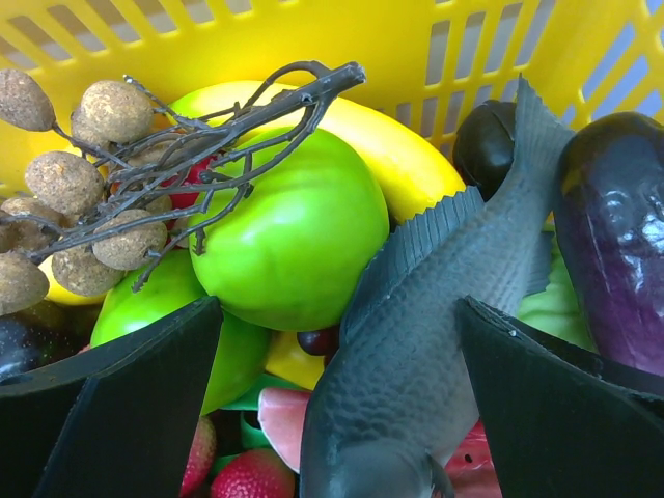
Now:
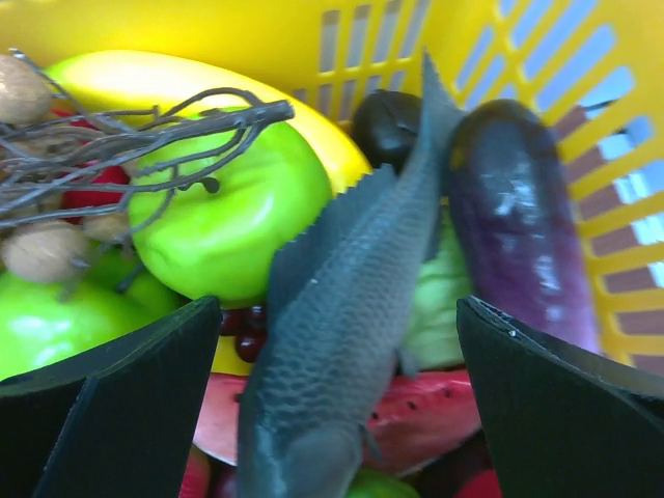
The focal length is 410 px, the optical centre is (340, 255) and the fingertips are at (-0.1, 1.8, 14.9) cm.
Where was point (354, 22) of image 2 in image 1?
[466, 30]
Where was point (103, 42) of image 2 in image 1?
[218, 74]
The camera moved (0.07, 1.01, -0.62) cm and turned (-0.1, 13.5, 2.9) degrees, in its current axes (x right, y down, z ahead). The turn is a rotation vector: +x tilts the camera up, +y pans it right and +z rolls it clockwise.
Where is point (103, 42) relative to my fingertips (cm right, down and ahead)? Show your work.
In image 1: (218, 74)
Lens distortion: small, but the shift is too small to rely on once the turn is undone
Depth ≈ 16.7 cm
Right of the camera ≈ -9.8 cm
Down from the camera ≈ -8.8 cm
From the fingertips = (right, down, depth) − fingertips = (-9.8, -8.8, 16.7) − (-0.1, 1.8, 14.9) = (-9.7, -10.6, 1.8) cm
Would the fingertips close on that exact spot? no
